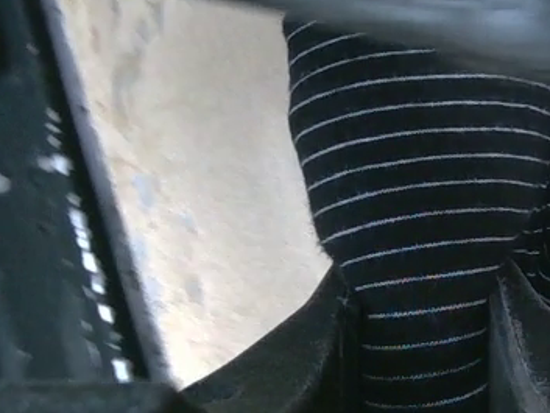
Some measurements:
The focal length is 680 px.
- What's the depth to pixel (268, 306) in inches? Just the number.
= 7.8
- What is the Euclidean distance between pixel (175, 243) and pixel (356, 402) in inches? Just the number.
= 4.8
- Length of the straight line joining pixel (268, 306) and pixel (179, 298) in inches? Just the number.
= 1.3
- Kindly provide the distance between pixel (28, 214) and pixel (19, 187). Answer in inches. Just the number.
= 0.4
